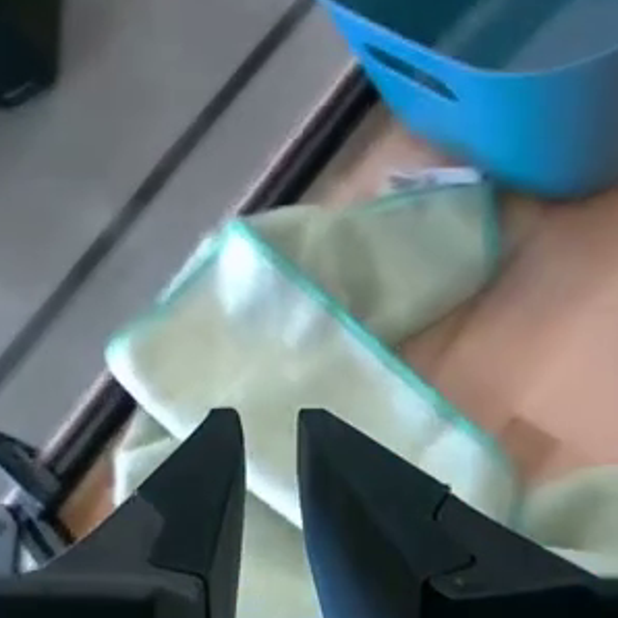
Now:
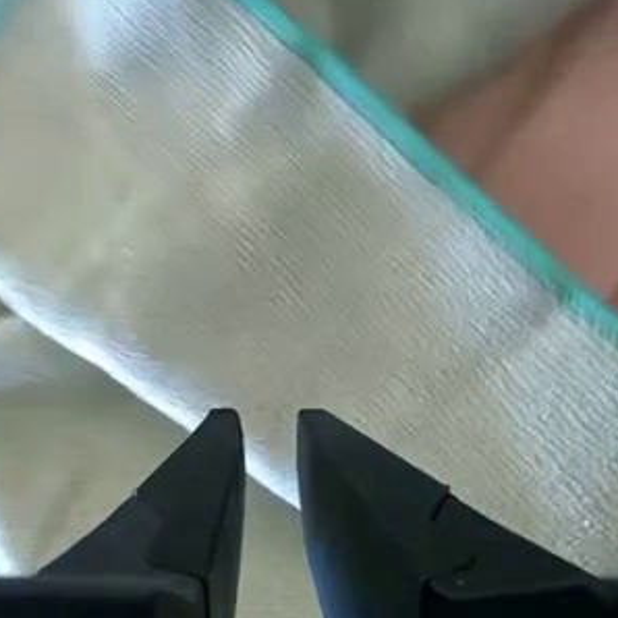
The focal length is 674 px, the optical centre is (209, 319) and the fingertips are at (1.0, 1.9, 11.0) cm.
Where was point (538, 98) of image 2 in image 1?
[454, 341]
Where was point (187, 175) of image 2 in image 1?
[270, 364]
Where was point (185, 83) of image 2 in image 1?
[272, 323]
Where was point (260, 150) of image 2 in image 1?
[307, 353]
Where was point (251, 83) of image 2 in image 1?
[305, 323]
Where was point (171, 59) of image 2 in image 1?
[267, 311]
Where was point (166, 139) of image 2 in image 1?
[261, 348]
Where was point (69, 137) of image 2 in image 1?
[211, 346]
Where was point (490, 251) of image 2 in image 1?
[417, 401]
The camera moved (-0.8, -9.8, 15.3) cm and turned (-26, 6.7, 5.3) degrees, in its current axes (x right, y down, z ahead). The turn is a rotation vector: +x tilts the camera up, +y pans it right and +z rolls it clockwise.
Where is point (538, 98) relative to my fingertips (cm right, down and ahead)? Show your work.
Match in image 1: (454, 341)
Lens distortion: small
With the camera's turn undone = (454, 341) rotated by (26, -6.7, -5.3) degrees = (373, 1)
Parallax in x = 373 - 538 = -165 px
Pixels from centre = 373 - 209 = 164 px
Depth = (focal length · move right - pixels from centre · move ahead) / parallax = (674 · (-0.8) - 164 · 15.3) / (-165) = (-539.2 - 2509.2) / (-165) = -3048.4 / (-165) = 18.5 cm
Right of the camera = (x - centre x) · depth / focal length = (538 - 209) · 18.5 / 674 = 9.0 cm
Down from the camera = (y - centre y) · depth / focal length = (98 - 319) · 18.5 / 674 = -6.1 cm
From the fingertips = (right, down, depth) - fingertips = (9.0, -6.1, 18.5) - (1.0, 1.9, 11.0) = (8.0, -8.0, 7.5) cm
Is that point where the fingertips would close? no
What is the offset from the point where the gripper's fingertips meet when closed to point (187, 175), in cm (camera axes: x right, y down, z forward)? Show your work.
Match in image 1: (270, 364)
Lens distortion: small
With the camera's turn undone = (270, 364) rotated by (26, -6.7, -5.3) degrees = (180, 42)
Parallax in y = 42 - 175 = -133 px
Pixels from centre = 42 - 319 = -277 px
Depth = (focal length · move down - pixels from centre · move ahead) / parallax = (674 · (-9.8) - (-277) · 15.3) / (-133) = (-6605.2 - (-4238.1)) / (-133) = -2367.1 / (-133) = 17.8 cm
Right of the camera = (x - centre x) · depth / focal length = (187 - 209) · 17.8 / 674 = -0.6 cm
Down from the camera = (y - centre y) · depth / focal length = (175 - 319) · 17.8 / 674 = -3.8 cm
From the fingertips = (right, down, depth) - fingertips = (-0.6, -3.8, 17.8) - (1.0, 1.9, 11.0) = (-1.6, -5.7, 6.8) cm
Is that point where the fingertips would close? no
